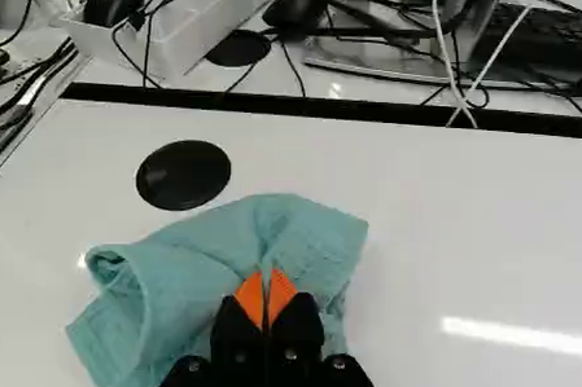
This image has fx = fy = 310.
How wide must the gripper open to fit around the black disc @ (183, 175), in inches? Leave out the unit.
3.4

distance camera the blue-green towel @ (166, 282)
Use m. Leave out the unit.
0.180

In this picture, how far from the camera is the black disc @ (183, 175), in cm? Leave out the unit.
28.3

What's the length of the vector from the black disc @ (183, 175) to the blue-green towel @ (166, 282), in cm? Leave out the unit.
13.3

